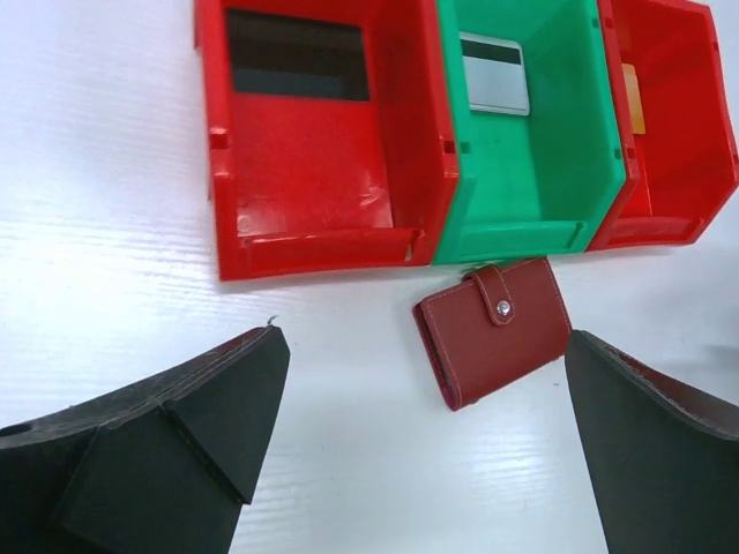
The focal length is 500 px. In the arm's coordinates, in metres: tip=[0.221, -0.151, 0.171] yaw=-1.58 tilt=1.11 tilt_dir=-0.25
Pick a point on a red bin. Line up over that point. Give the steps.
Red bin: at (333, 147)
Spot straight below the gripper: (315, 350)
Gap right in the picture ≈ 0.005 m
Gap up in the picture ≈ 0.127 m
Picture right, in the arm's axes = (cos(yaw), sin(yaw)) = (cos(-1.58), sin(-1.58)) = (-0.009, -1.000)
Picture up, in the arm's axes = (-sin(yaw), cos(yaw)) = (1.000, -0.009)
Move = gap right × picture right + gap up × picture up = 0.005 × (-0.009, -1.000) + 0.127 × (1.000, -0.009) = (0.127, -0.006) m
Goal = tip + move = (0.221, -0.151) + (0.127, -0.006) = (0.348, -0.157) m
Length of the move = √(0.127² + (-0.006)²) = 0.127 m
Lined up to begin with (within 0.02 m)? 0.127 ≥ 0.02, so no
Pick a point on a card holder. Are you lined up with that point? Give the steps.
Card holder: at (495, 328)
Spot straight below the gripper: (315, 350)
Gap right in the picture ≈ 0.113 m
Gap up in the picture ≈ 0.016 m
Picture right, in the arm's axes = (cos(yaw), sin(yaw)) = (cos(-1.58), sin(-1.58)) = (-0.009, -1.000)
Picture up, in the arm's axes = (-sin(yaw), cos(yaw)) = (1.000, -0.009)
Move = gap right × picture right + gap up × picture up = 0.113 × (-0.009, -1.000) + 0.016 × (1.000, -0.009) = (0.015, -0.113) m
Goal = tip + move = (0.221, -0.151) + (0.015, -0.113) = (0.236, -0.264) m
Length of the move = √(0.015² + (-0.113)²) = 0.114 m
Lined up (within 0.02 m)? 0.114 ≥ 0.02, so no
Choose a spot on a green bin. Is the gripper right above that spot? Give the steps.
Green bin: at (543, 156)
Spot straight below the gripper: (315, 350)
Gap right in the picture ≈ 0.159 m
Gap up in the picture ≈ 0.146 m
Picture right, in the arm's axes = (cos(yaw), sin(yaw)) = (cos(-1.58), sin(-1.58)) = (-0.009, -1.000)
Picture up, in the arm's axes = (-sin(yaw), cos(yaw)) = (1.000, -0.009)
Move = gap right × picture right + gap up × picture up = 0.159 × (-0.009, -1.000) + 0.146 × (1.000, -0.009) = (0.145, -0.160) m
Goal = tip + move = (0.221, -0.151) + (0.145, -0.160) = (0.366, -0.311) m
Length of the move = √(0.145² + (-0.160)²) = 0.216 m
Lined up (within 0.02 m)? 0.216 ≥ 0.02, so no
